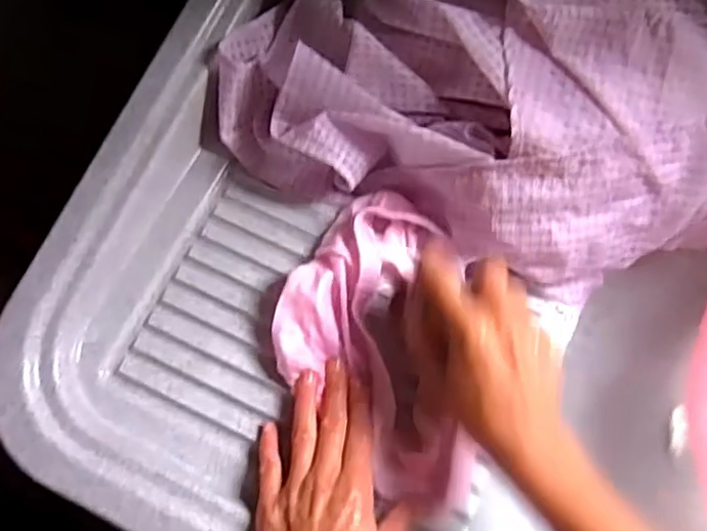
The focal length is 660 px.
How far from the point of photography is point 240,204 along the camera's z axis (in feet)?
1.71

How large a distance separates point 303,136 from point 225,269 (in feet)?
0.39

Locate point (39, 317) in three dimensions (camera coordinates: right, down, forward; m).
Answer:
(-0.210, 0.033, 0.451)

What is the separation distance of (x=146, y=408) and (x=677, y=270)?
47.6 centimetres

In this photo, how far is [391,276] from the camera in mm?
498

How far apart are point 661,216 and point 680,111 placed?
0.08 m

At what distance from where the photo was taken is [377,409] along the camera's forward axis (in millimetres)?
473

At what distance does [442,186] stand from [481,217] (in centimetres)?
3.7

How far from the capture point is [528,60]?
1.421ft

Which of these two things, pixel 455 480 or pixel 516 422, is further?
pixel 455 480

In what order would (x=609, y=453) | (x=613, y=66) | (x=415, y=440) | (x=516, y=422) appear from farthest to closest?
(x=609, y=453), (x=415, y=440), (x=613, y=66), (x=516, y=422)

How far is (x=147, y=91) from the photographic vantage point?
1.535 feet

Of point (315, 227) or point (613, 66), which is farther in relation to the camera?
point (315, 227)

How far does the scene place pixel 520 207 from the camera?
1.509ft

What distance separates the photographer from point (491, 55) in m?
0.43

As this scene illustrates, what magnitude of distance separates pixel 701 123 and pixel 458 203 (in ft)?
0.57

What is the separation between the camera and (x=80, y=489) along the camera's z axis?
43.2 cm

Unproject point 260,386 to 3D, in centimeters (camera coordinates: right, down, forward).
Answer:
(-6.6, 8.4, 48.4)

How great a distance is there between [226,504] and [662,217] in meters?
0.36

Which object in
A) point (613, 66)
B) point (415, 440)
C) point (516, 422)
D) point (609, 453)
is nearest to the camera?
point (516, 422)

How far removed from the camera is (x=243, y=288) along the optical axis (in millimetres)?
504

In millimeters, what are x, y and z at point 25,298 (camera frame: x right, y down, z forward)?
(-220, 20, 450)

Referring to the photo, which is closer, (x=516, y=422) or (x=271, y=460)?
(x=516, y=422)
